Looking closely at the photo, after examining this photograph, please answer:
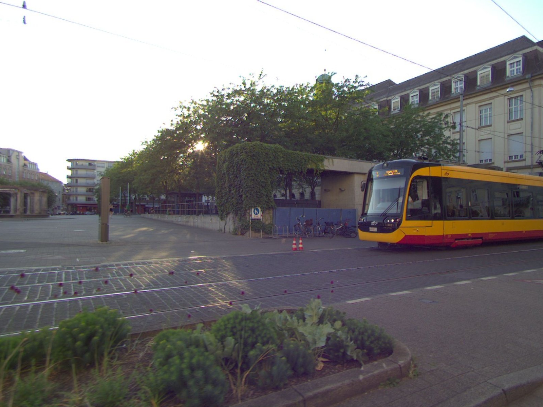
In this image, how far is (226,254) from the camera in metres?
10.9

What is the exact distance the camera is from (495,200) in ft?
60.9

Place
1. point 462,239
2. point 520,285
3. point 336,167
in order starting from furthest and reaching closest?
point 336,167 > point 462,239 > point 520,285

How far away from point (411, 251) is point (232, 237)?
8498 mm

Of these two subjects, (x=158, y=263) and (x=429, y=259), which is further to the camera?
(x=429, y=259)

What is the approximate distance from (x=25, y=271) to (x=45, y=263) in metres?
1.69

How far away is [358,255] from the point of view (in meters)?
11.1

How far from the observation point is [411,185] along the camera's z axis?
12.3m

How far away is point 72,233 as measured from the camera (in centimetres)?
1733

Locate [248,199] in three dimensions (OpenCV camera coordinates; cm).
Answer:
(-123, -20, 1801)

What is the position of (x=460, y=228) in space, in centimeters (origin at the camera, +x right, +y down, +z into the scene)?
(748, 94, 1352)

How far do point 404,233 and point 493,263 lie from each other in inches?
117

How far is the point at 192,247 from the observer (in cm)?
1299

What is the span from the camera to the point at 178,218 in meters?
28.8

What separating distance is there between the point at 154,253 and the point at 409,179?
9.48 metres

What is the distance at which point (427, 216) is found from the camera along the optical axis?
12.6m

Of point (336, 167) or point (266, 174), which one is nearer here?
point (266, 174)

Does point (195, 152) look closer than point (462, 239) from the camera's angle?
No

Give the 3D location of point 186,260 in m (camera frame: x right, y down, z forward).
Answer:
(-2.46, 1.59, 9.59)

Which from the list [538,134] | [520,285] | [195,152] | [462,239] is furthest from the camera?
[538,134]

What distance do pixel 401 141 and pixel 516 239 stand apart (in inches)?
678

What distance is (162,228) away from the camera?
2155 cm

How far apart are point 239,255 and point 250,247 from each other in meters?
2.92
